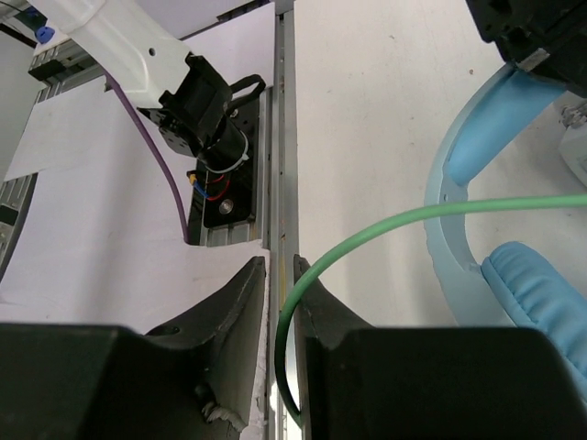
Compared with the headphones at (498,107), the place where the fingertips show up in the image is lower.
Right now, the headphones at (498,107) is 14 centimetres from the gripper tips.
